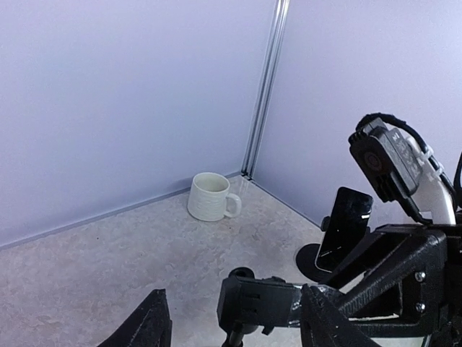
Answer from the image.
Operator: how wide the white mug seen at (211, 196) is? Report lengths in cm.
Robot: About 12.0 cm.
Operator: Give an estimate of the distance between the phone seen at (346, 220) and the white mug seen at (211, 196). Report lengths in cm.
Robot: About 30.3 cm.
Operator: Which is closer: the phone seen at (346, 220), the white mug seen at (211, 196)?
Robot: The phone.
